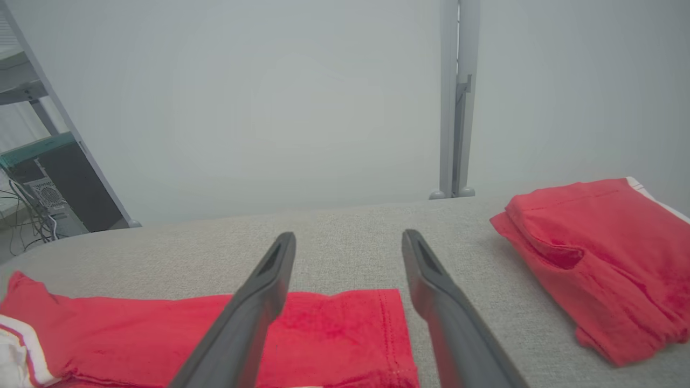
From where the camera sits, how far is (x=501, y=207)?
348 mm

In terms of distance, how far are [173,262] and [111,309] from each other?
4.70 inches

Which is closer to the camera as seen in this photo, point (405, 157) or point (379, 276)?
point (379, 276)

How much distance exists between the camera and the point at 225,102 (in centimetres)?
62.7

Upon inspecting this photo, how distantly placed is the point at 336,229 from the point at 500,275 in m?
0.20

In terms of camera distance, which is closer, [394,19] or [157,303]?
[157,303]

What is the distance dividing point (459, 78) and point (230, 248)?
556 millimetres

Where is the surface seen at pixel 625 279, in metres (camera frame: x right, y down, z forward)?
(0.193, 0.043, 0.174)

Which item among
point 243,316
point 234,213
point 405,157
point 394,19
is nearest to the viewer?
point 243,316

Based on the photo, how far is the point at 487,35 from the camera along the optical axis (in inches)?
20.18

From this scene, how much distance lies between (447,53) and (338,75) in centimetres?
22.8

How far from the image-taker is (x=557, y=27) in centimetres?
48.8

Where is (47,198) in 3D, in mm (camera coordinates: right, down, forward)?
(-1291, -77, 1105)

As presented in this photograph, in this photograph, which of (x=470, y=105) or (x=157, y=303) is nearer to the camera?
(x=157, y=303)

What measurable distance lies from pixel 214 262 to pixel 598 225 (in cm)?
41.1

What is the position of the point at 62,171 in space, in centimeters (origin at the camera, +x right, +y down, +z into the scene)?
(-127.7, -20.2, 115.9)

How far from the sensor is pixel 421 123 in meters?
0.60

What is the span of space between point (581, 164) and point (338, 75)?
1.962ft

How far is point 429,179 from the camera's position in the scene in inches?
26.09

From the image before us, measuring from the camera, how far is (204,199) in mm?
759

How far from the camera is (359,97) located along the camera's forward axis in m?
0.59

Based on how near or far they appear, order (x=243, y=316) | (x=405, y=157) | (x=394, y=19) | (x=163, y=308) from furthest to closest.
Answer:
(x=405, y=157)
(x=394, y=19)
(x=163, y=308)
(x=243, y=316)

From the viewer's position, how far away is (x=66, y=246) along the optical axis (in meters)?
0.52
